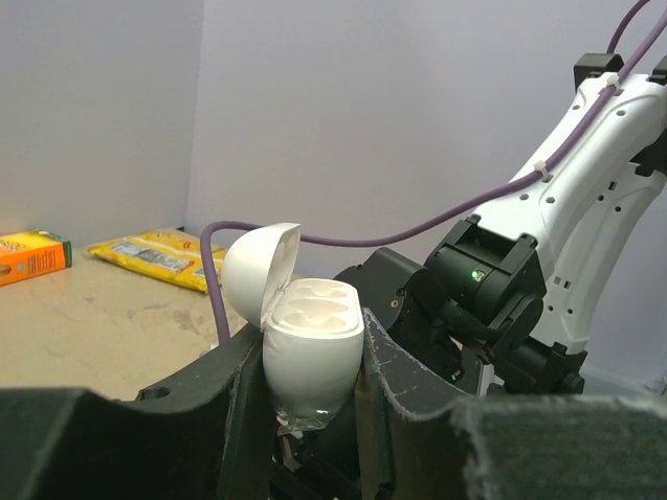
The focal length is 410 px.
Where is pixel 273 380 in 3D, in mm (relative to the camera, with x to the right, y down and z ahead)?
(-15, 33, 104)

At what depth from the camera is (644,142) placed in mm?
324

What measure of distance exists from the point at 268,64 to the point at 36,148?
44.0cm

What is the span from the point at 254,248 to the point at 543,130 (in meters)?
0.682

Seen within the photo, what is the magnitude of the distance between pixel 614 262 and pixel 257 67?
733 millimetres

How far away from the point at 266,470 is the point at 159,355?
46.8 centimetres

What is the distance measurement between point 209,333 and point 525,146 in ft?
1.896

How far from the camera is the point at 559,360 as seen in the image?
1.339 feet

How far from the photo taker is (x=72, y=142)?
2.284 feet

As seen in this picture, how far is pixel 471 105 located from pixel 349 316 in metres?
0.680

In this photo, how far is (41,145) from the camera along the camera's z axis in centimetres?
65.2

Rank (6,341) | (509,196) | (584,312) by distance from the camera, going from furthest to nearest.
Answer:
(6,341) > (584,312) > (509,196)

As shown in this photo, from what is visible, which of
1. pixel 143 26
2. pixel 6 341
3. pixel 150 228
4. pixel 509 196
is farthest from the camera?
pixel 150 228

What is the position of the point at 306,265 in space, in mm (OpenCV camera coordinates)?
(-58, 33, 883)

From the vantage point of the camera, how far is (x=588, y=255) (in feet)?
1.306

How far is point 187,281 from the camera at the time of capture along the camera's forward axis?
27.15 inches

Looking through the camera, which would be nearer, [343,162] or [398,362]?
[398,362]

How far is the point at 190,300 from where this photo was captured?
66.0 cm

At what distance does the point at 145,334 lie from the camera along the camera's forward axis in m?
0.551

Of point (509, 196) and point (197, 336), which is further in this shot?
point (197, 336)

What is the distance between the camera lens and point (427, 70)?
70.7 cm

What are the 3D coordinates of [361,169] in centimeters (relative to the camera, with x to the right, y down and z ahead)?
(5.5, -15.5, 79.3)

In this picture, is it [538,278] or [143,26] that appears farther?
[143,26]
